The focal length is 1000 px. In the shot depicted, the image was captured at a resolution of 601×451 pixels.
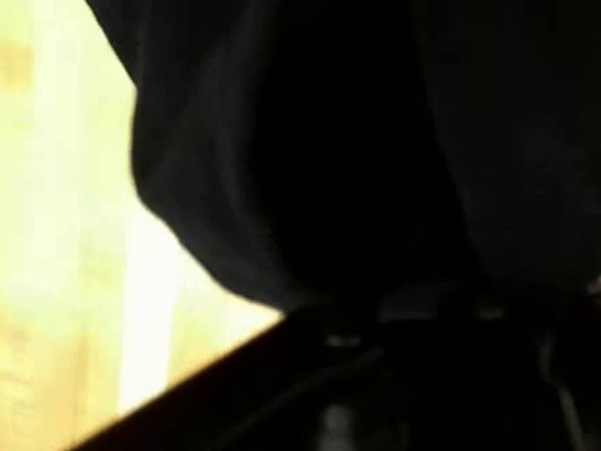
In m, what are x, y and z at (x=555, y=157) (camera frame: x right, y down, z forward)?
(0.035, -0.009, 0.134)

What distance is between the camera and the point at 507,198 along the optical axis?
0.443ft

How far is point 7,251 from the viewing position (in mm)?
519

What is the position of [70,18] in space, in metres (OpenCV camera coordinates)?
(-0.100, -0.091, 0.433)

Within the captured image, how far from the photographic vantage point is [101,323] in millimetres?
516

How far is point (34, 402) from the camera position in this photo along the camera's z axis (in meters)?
0.566

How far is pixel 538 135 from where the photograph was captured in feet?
0.439

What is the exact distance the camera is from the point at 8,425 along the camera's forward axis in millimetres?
585

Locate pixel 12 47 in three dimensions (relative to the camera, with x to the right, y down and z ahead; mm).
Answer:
(-131, -82, 453)

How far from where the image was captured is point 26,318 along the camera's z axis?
537 millimetres

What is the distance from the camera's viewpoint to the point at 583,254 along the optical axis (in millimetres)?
137

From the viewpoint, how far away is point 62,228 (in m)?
0.495
